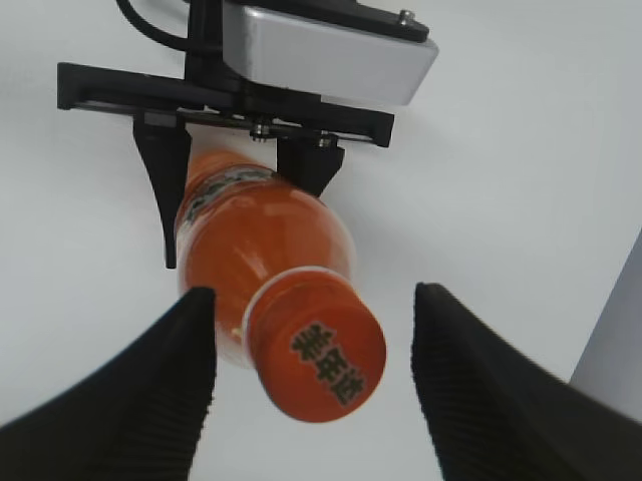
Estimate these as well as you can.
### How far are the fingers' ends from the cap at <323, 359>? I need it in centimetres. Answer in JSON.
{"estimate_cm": 1.6}

